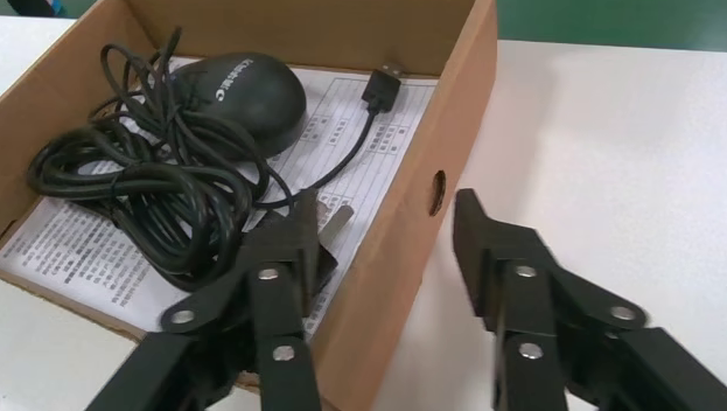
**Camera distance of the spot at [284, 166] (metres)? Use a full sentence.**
In camera coordinates, the spot at [284, 166] has a depth of 0.242 metres.

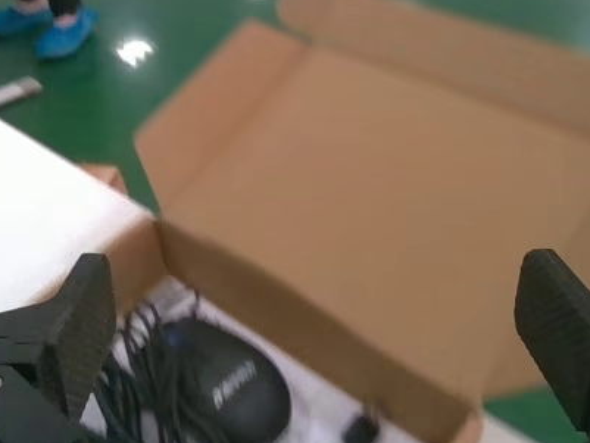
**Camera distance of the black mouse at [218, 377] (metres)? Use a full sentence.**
In camera coordinates, the black mouse at [218, 377] has a depth of 0.323 metres.

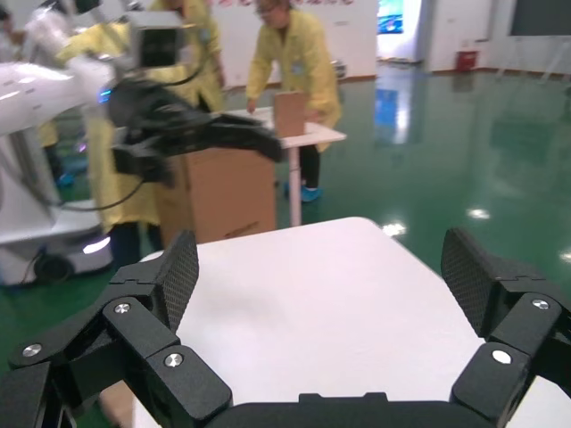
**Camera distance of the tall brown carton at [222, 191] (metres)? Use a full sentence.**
In camera coordinates, the tall brown carton at [222, 191] has a depth of 1.384 metres.

